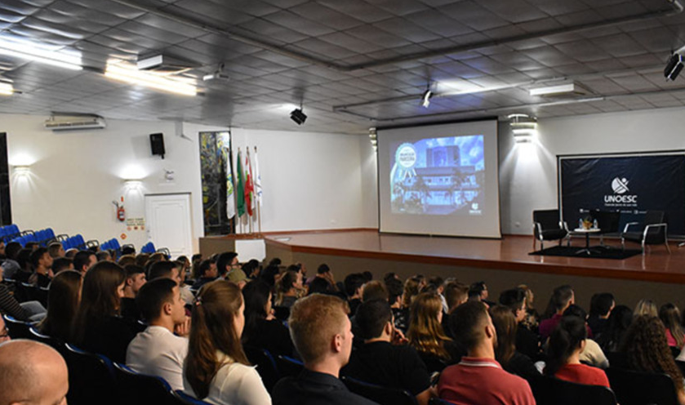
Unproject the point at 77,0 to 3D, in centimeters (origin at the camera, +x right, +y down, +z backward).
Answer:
(-259, -198, -546)

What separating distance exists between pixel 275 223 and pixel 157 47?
10283 millimetres

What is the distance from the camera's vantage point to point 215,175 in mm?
15924

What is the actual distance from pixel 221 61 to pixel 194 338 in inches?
250

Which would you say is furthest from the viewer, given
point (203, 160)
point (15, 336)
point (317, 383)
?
point (203, 160)

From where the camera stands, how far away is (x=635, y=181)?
14.1 meters

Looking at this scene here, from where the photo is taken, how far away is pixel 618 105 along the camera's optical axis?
1344cm

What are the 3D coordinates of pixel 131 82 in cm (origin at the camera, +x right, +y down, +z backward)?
(-362, -206, -959)

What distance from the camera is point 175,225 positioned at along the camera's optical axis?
15.2 metres

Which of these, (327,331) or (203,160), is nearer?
(327,331)

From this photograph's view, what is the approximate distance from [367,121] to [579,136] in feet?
17.9

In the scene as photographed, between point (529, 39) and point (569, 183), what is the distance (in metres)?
8.77

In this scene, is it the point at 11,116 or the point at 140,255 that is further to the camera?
the point at 11,116

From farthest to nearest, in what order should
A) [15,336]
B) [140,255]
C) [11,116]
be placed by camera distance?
[11,116], [140,255], [15,336]

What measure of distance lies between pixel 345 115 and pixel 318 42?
7.00 m

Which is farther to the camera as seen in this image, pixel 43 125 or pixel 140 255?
pixel 43 125

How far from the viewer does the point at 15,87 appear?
10058 millimetres

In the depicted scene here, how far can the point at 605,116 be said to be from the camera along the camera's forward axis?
14610 millimetres

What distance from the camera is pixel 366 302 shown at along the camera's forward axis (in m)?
3.05

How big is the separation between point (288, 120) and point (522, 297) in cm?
1057

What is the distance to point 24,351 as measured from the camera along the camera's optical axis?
1.54 metres

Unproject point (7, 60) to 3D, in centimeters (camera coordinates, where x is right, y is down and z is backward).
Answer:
(-483, -204, -800)

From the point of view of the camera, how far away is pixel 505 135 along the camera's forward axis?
16.3 meters
